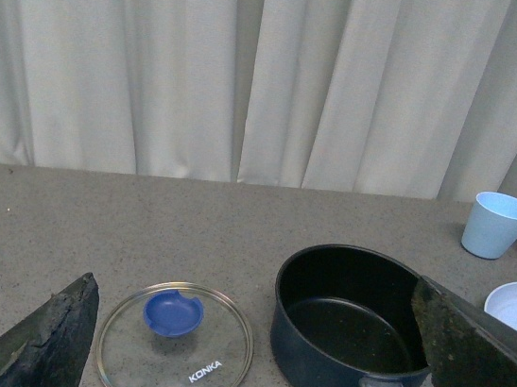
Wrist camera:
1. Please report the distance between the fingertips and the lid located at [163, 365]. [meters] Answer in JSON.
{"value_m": 0.321}
